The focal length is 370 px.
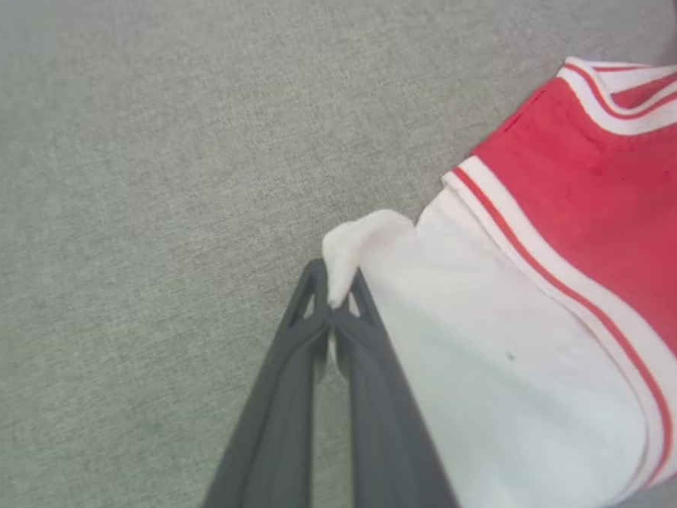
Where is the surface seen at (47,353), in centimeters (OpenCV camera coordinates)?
(-12.5, 4.3, 15.9)

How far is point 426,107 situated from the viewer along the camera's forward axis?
0.177m

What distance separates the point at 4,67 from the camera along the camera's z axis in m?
0.204

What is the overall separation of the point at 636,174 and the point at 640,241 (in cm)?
3.4

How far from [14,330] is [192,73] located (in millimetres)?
147

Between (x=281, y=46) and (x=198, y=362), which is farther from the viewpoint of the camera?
(x=281, y=46)

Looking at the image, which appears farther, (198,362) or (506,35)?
(506,35)

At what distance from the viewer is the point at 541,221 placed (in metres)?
0.155

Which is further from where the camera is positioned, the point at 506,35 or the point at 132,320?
the point at 506,35

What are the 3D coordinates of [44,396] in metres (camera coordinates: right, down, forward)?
(-0.124, 0.060, 0.155)

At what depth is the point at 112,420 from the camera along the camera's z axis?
152 millimetres

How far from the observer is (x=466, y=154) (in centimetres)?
17.1

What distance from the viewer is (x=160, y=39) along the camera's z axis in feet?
0.654

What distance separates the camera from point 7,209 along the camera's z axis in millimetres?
177

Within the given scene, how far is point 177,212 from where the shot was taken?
0.170 meters

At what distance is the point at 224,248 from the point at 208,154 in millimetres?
48

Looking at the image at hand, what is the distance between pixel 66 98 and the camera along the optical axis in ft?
0.632

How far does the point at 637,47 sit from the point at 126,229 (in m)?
0.273

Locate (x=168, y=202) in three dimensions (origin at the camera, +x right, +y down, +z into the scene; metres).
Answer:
(-0.078, -0.024, 0.172)

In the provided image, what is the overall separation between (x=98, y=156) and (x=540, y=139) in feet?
0.696

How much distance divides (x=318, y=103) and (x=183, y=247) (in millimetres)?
94
